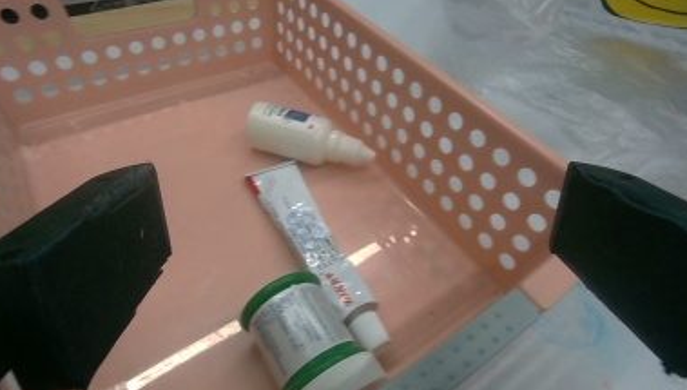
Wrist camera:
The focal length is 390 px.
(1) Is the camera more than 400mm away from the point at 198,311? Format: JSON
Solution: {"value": false}
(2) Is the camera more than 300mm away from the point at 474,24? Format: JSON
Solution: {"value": true}
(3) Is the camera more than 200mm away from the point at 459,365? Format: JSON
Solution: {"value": false}
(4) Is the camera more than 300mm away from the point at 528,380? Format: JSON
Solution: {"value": false}
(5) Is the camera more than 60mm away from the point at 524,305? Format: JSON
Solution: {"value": true}
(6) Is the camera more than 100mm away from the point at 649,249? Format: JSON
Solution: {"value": false}
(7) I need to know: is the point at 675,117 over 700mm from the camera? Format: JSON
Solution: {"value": false}
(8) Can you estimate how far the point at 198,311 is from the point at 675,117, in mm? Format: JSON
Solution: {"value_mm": 408}
